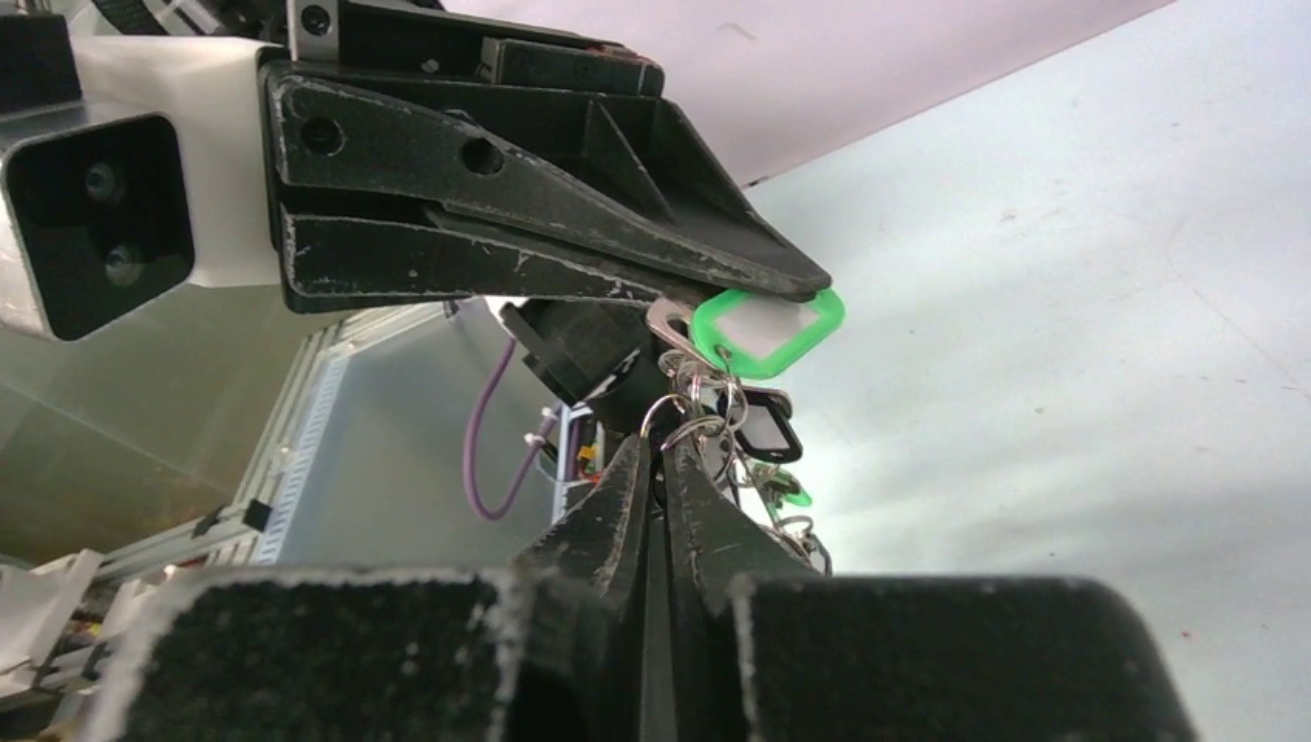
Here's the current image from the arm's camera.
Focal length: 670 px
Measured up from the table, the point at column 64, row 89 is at 38.4 centimeters.
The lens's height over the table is 38.7 centimeters.
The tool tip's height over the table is 27.6 centimeters.
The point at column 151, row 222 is 35.8 centimeters above the table.
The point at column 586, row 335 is 13.0 centimeters above the table.
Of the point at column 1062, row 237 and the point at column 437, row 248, the point at column 1062, row 237 is lower.
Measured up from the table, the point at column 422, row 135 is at 34.4 centimeters.
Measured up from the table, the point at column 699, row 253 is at 30.1 centimeters.
